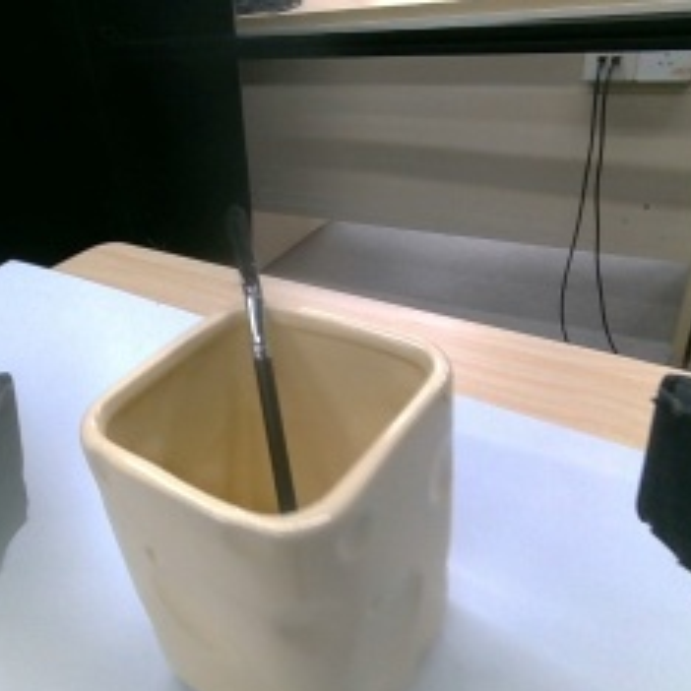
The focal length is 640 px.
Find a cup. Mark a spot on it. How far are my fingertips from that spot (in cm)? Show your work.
Where the fingertips would meet: at (321, 390), depth ≈ 11.2 cm
Cup: at (296, 597), depth ≈ 13.9 cm
Ahead = object depth - fingertip depth = 13.9 - 11.2 = 2.7 cm
Right of the fingertips ≈ -0.3 cm
Down from the fingertips ≈ 4.7 cm
Straight-line distance = √(ahead² + right² + down²) = √(2.7² + (-0.3)² + 4.7²) = 5.4 cm
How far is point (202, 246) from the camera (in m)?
1.385
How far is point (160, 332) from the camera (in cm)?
42.6
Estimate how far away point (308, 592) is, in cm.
13.9
